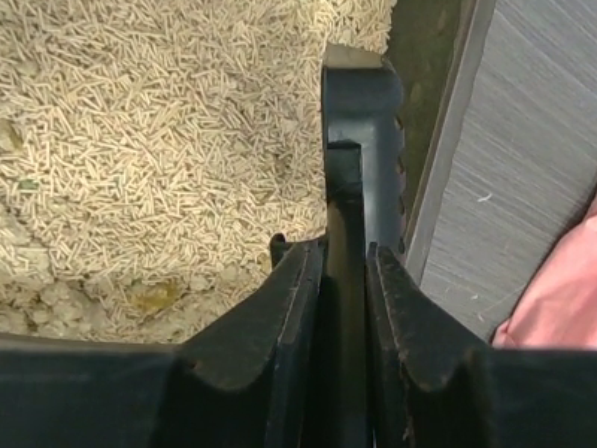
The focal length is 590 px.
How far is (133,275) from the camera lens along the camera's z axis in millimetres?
306

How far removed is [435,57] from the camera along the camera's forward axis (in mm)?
287

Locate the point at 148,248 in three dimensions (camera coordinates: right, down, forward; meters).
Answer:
(-0.075, 0.012, 0.304)

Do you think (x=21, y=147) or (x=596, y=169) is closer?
(x=21, y=147)

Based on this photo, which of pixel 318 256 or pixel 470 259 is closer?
pixel 318 256

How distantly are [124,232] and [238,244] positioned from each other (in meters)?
0.058

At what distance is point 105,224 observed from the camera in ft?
0.968

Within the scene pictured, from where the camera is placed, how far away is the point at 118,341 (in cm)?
31.0

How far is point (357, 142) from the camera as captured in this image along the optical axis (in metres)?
0.180

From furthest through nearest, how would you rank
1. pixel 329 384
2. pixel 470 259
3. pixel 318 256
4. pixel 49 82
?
pixel 470 259 → pixel 49 82 → pixel 318 256 → pixel 329 384

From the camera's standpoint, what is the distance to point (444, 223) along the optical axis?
0.389 metres

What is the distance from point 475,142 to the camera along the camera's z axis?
0.381m

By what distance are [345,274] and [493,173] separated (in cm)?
29.7

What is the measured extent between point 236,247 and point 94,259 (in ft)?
0.230

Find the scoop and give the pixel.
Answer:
[358, 133]

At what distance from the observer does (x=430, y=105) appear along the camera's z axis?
0.279m

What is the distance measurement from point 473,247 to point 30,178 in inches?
10.93

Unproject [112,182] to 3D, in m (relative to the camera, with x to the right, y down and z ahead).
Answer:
(-0.088, -0.020, 0.288)
